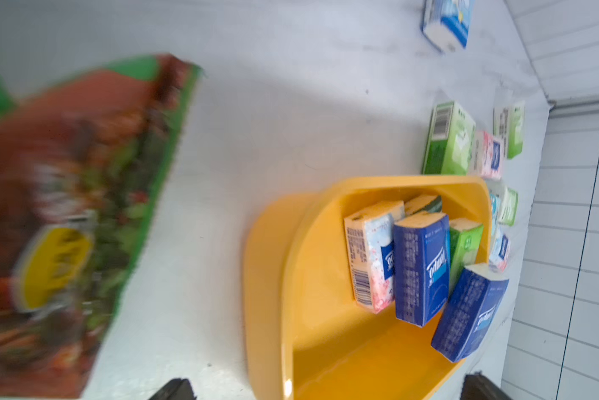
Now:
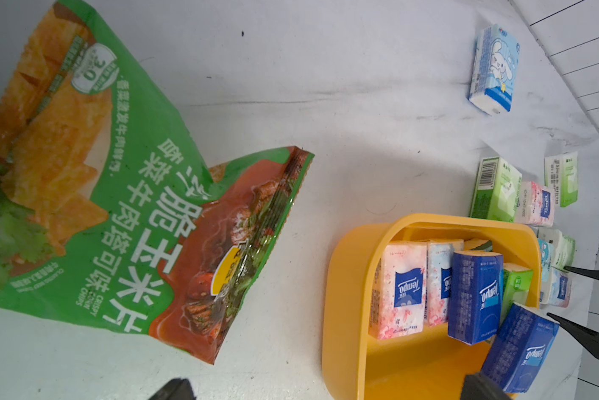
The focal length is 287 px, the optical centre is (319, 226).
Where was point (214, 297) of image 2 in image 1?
[34, 313]
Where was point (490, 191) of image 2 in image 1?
[444, 141]
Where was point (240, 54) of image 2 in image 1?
out of view
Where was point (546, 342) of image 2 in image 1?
[496, 303]
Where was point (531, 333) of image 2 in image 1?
[483, 299]
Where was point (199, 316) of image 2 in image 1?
[8, 347]
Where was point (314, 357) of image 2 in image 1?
[246, 351]
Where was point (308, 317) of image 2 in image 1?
[234, 305]
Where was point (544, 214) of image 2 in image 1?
[494, 166]
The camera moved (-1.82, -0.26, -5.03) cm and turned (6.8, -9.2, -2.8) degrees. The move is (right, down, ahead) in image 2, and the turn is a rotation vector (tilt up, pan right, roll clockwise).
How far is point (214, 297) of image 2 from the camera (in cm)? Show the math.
Same point in image 1: (34, 313)
Lens distortion: small
Corrected for the turn = (34, 313) rotated by (-6.8, 9.2, 2.8) degrees = (101, 325)
Shift in x = 101 - 214 = -113 px
Pixels from centre = 101 - 319 = -218 px
Depth = (focal length · move right - pixels from centre · move ahead) / shift = (287 · (-1.82) - (-218) · (-5.03)) / (-113) = (-522.34 - 1096.54) / (-113) = -1618.88 / (-113) = 14.3 cm
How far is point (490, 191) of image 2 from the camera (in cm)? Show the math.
Same point in image 1: (444, 141)
Lens distortion: small
Corrected for the turn = (444, 141) rotated by (-6.8, 9.2, 2.8) degrees = (503, 179)
Shift in x = 503 - 490 = 13 px
Pixels from centre = 503 - 319 = 184 px
Depth = (focal length · move right - pixels from centre · move ahead) / shift = (287 · (-1.82) - 184 · (-5.03)) / 13 = (-522.34 - (-925.52)) / 13 = 403.18 / 13 = 31.0 cm
